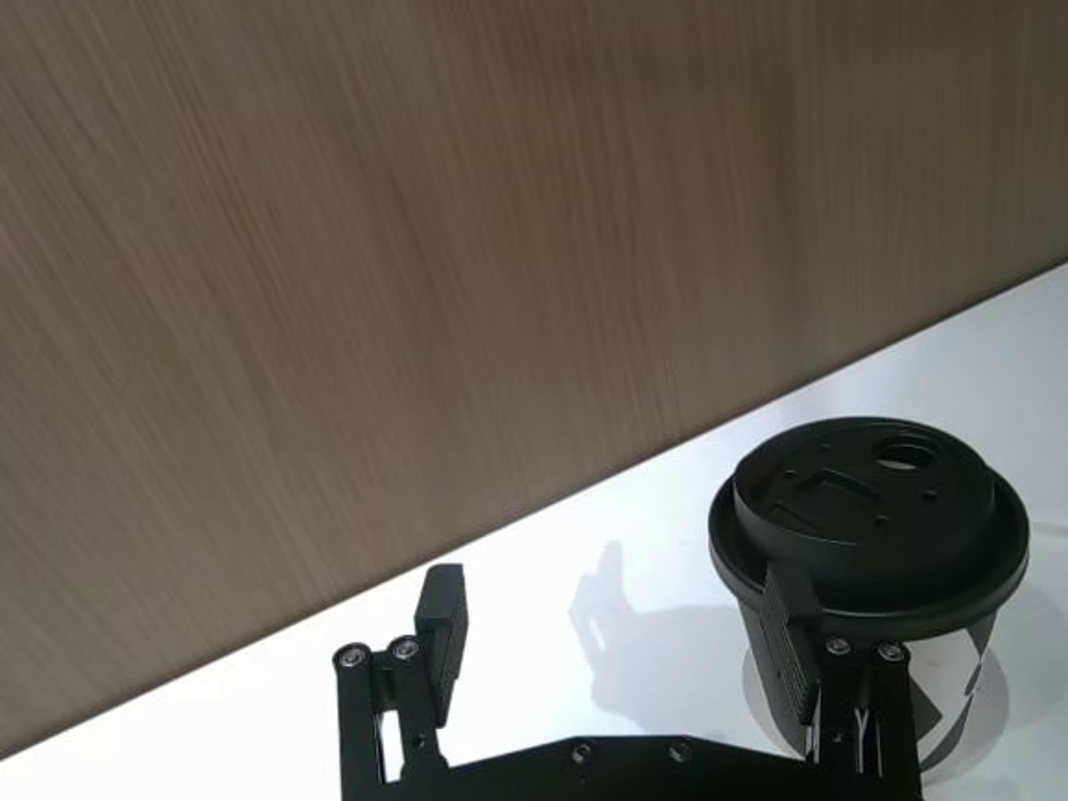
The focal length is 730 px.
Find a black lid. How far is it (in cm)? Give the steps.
Location: (908, 534)
Opposite edges: (713, 510), (1026, 541)
Apparent span = √((1026 − 713)² + (541 − 510)²) = 315 px
Actual span ≈ 8.2 cm
Depth = focal length × actual span ÷ apparent span = 730 × 8.2 ÷ 315 = 19.0 cm
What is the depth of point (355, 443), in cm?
35.7
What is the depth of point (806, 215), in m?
0.405
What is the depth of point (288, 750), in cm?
33.0
